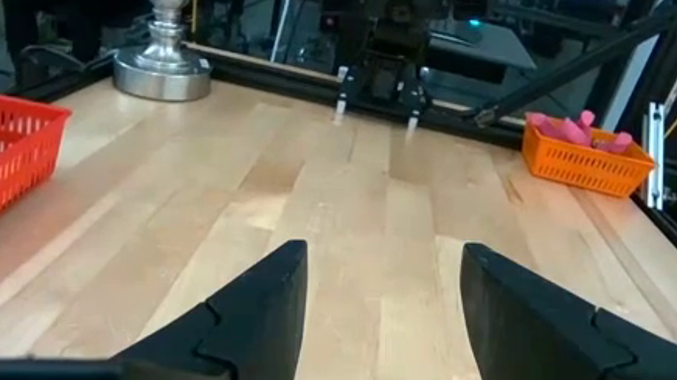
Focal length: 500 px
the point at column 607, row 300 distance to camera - 17.2 inches
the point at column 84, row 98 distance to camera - 23.1 inches
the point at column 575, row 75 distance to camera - 27.5 inches
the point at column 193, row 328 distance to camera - 2.6 inches
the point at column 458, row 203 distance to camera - 21.5 inches
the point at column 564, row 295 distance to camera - 3.1 inches
